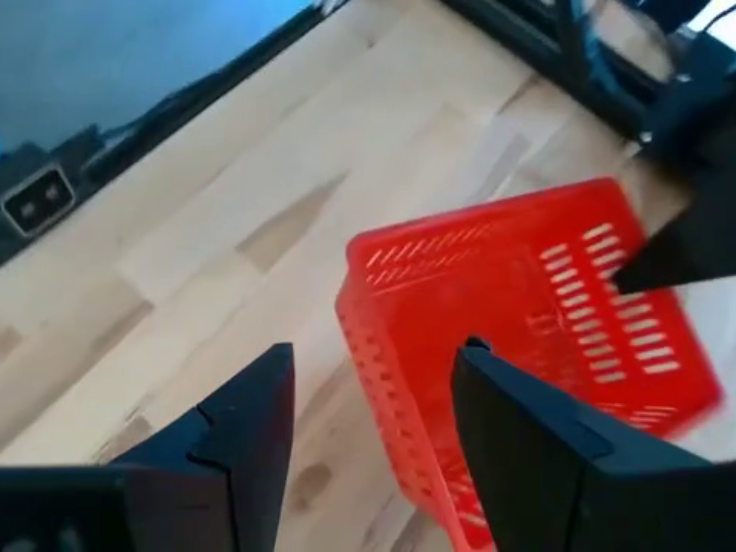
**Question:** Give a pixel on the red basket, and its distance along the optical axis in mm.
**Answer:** (522,321), 289 millimetres

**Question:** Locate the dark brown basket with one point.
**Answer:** Not in the image.

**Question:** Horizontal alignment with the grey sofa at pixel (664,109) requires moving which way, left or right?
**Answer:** No grey sofa in this image.

